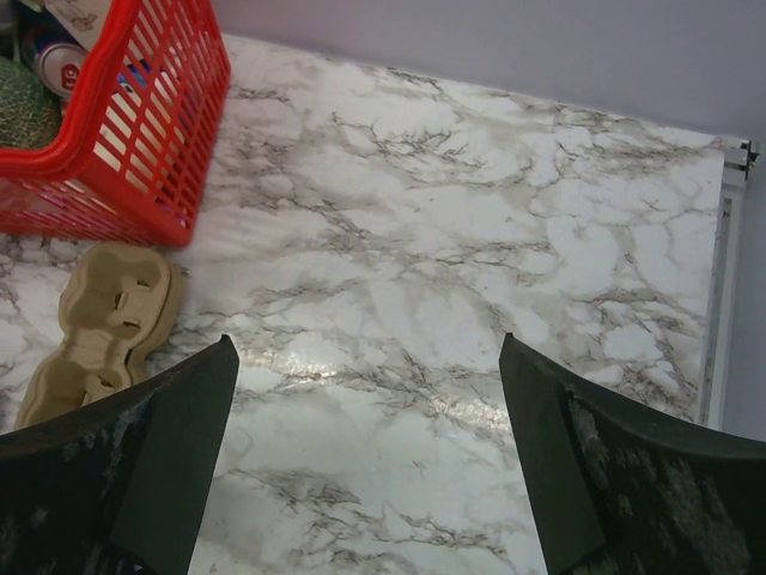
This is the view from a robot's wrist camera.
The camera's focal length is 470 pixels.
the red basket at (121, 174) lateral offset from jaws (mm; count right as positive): -211
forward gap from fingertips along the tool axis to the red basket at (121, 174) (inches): 9.5
